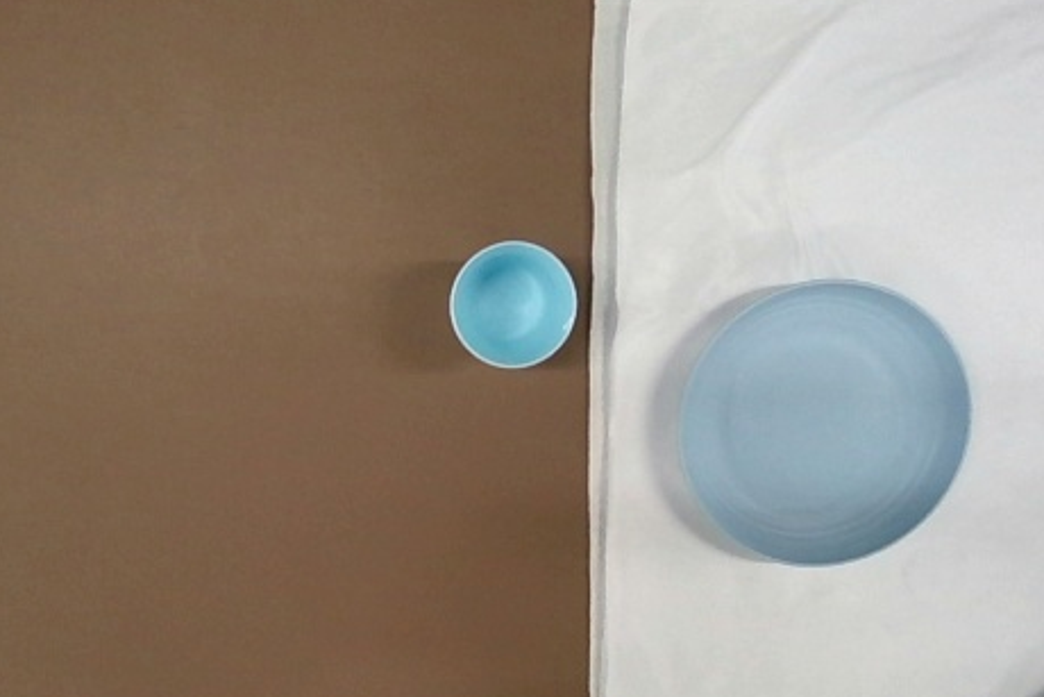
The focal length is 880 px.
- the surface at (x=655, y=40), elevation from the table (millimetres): 0
